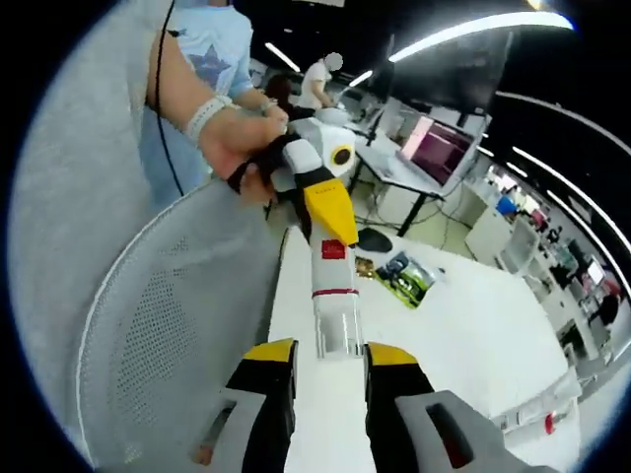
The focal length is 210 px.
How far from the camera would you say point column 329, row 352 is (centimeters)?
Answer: around 10.3 cm
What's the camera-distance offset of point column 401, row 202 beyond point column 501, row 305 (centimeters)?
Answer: around 149.5 cm
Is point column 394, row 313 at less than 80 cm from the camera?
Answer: yep
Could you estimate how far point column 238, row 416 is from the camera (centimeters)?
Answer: around 4.1 cm
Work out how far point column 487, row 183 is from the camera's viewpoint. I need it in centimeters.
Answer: around 237.3 cm
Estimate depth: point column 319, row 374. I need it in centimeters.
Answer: around 22.7 cm
